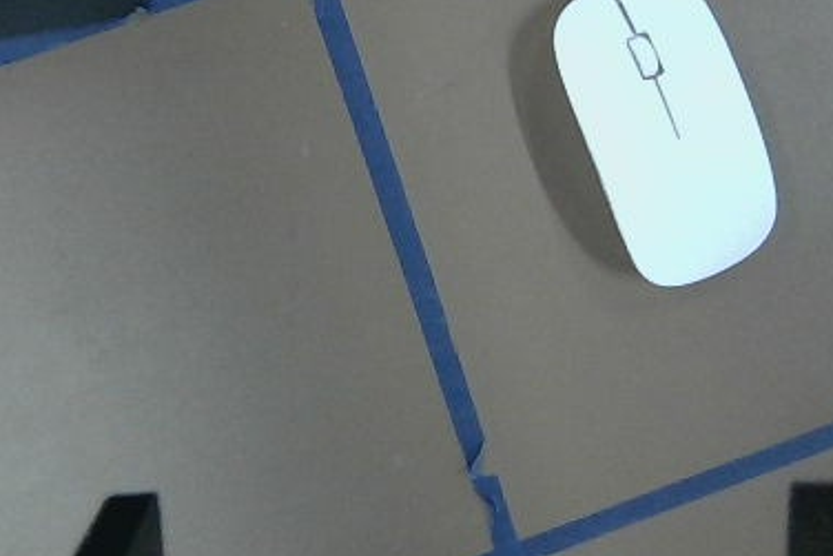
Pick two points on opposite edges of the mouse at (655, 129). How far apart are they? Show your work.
Physical span: about 5.7 cm
Endpoints: (589, 154), (747, 95)
Span in the image = sqrt((747 - 589)^2 + (154 - 95)^2) = 169 px
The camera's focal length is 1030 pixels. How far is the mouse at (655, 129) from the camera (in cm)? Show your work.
Depth = focal length * physical span / span in the image = 1030 * 5.7 / 169 = 34.7 cm
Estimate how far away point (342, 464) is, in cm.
38.0
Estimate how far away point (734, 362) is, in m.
0.39
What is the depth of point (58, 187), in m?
0.35
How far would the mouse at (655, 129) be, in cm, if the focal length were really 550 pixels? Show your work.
Depth = focal length * physical span / span in the image = 550 * 5.7 / 169 = 18.6 cm
